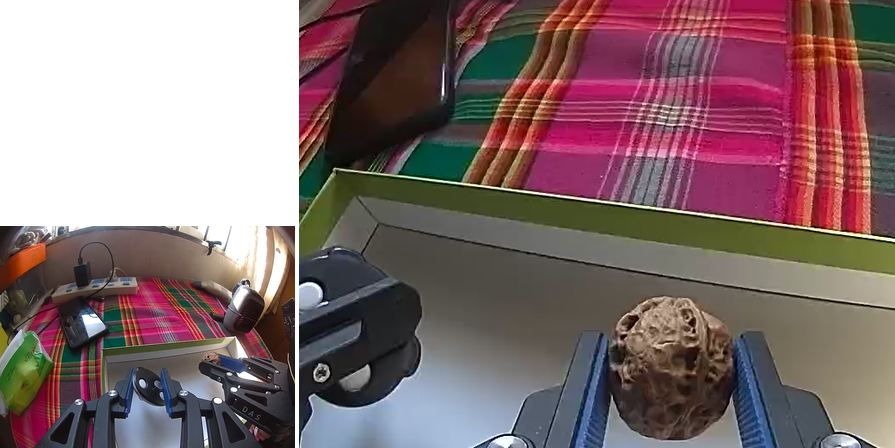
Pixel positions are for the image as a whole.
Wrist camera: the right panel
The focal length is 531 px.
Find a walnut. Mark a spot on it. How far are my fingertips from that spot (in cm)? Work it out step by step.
Where the fingertips would meet: at (671, 361), depth ≈ 12.9 cm
Walnut: at (668, 367), depth ≈ 10.4 cm
Forward = object depth − fingertip depth = 10.4 − 12.9 = -2.5 cm
Right of the fingertips ≈ -0.1 cm
Down from the fingertips ≈ -0.6 cm
Total distance = √(forward² + right² + down²) = √((-2.5)² + (-0.1)² + (-0.6)²) = 2.6 cm
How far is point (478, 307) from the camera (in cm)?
16.9
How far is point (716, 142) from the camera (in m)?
0.200
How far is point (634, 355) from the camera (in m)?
0.107
